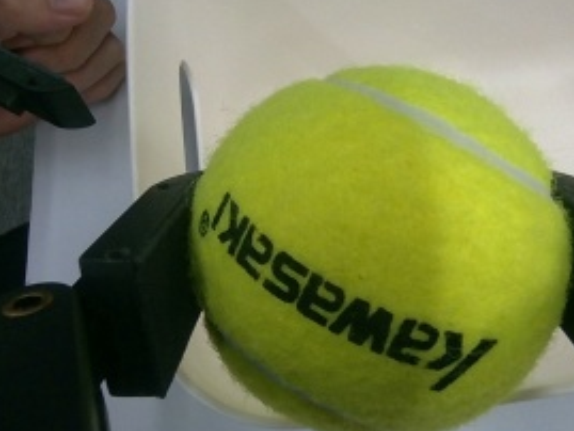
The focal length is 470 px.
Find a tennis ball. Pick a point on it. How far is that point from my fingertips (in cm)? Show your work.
Where the fingertips would meet: at (370, 238), depth ≈ 11.2 cm
Tennis ball: at (380, 235), depth ≈ 6.5 cm
Ahead = object depth - fingertip depth = 6.5 - 11.2 = -4.7 cm
Right of the fingertips ≈ -0.2 cm
Down from the fingertips ≈ -0.3 cm
Distance = sqrt(ahead^2 + right^2 + down^2) = sqrt((-4.7)^2 + (-0.2)^2 + (-0.3)^2) = 4.7 cm
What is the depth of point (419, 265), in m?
0.065
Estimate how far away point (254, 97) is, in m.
0.265
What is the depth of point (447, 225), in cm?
6.6
